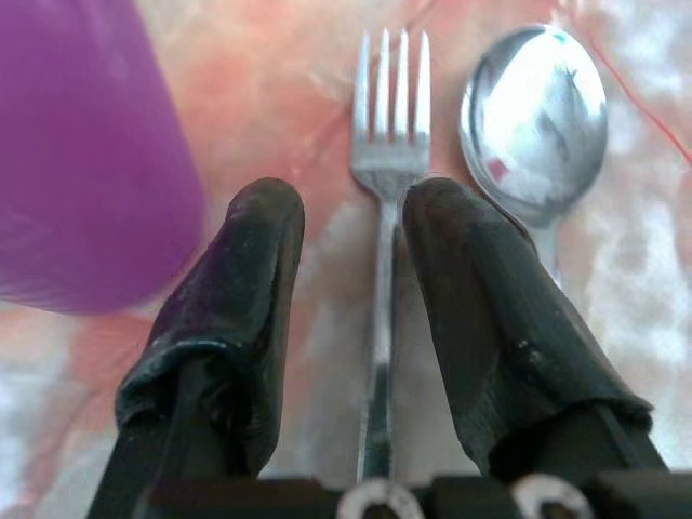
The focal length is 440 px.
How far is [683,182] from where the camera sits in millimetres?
125

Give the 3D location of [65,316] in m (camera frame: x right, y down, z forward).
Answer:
(-0.069, 0.014, 0.107)

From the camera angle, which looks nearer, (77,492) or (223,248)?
(223,248)

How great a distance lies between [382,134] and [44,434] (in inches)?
4.49

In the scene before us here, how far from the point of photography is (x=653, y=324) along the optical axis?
11.2cm

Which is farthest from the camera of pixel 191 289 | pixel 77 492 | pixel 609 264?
pixel 609 264

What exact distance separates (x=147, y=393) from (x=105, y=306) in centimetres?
5.2

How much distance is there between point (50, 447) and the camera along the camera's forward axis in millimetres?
98

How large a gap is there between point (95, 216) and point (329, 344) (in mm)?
57

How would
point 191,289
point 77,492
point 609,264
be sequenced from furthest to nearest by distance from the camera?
point 609,264
point 77,492
point 191,289

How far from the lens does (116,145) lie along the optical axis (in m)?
0.073

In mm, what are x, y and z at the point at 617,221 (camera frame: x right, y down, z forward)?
(77, -11, 122)

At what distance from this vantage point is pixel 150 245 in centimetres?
9.4

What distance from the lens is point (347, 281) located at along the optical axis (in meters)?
0.113

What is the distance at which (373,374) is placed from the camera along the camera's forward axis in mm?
100

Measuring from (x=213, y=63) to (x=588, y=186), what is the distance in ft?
0.404

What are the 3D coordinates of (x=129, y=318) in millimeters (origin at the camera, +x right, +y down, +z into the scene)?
(-53, 15, 108)

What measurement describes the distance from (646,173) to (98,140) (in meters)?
0.140

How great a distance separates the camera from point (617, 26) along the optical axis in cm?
14.5

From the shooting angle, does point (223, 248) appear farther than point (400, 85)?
No

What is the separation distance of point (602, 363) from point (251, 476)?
2.17 inches

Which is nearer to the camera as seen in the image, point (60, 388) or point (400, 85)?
point (60, 388)

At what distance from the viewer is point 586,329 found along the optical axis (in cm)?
6.2
